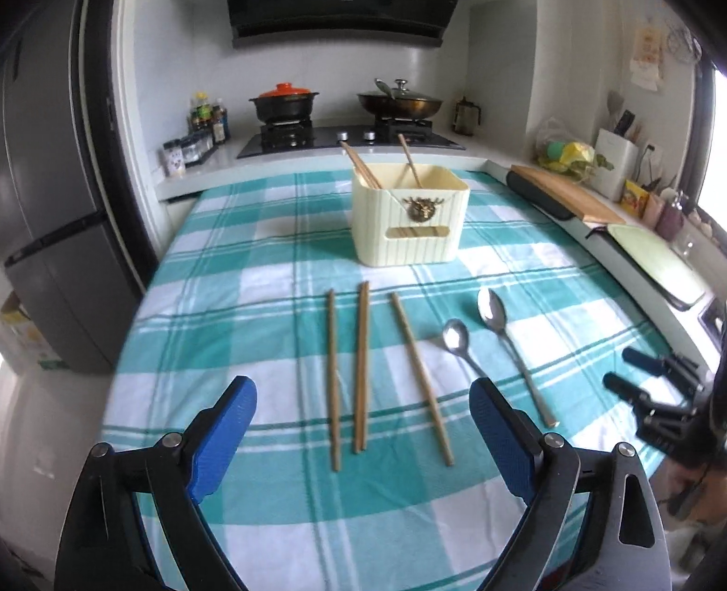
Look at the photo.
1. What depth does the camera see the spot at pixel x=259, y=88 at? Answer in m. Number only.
0.948
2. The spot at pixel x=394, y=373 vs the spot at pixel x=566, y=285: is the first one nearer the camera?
Yep.
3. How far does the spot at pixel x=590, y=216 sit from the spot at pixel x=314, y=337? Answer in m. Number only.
0.636
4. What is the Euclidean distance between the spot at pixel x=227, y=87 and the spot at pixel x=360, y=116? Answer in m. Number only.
0.627
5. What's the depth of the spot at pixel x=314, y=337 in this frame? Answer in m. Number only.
0.328
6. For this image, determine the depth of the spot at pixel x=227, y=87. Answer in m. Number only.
0.899
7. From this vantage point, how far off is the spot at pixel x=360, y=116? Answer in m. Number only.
1.138
